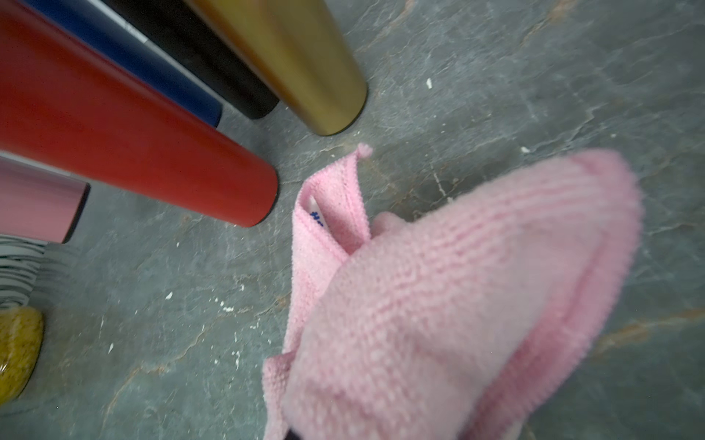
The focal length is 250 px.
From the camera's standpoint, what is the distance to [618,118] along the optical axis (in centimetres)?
12.9

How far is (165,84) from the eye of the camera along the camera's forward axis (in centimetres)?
26.2

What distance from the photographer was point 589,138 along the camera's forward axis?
133 mm

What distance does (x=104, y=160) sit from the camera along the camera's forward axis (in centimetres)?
13.3

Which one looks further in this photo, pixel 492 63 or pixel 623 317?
pixel 492 63

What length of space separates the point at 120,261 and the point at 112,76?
311 millimetres

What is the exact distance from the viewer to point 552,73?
0.489 feet

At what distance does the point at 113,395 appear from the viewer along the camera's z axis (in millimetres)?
275

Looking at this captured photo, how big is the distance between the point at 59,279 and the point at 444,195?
64.4 cm

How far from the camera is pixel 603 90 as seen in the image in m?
0.135

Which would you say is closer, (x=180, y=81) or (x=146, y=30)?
(x=146, y=30)

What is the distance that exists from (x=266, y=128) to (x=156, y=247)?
20.2cm

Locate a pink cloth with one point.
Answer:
(457, 285)

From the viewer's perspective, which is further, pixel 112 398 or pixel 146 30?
pixel 112 398

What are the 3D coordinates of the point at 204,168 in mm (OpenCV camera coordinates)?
(-98, -33, 173)

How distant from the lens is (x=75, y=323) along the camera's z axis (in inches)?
14.25

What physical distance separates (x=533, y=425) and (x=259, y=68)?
0.772ft

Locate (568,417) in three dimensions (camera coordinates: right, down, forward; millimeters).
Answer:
(101, 84, 111)
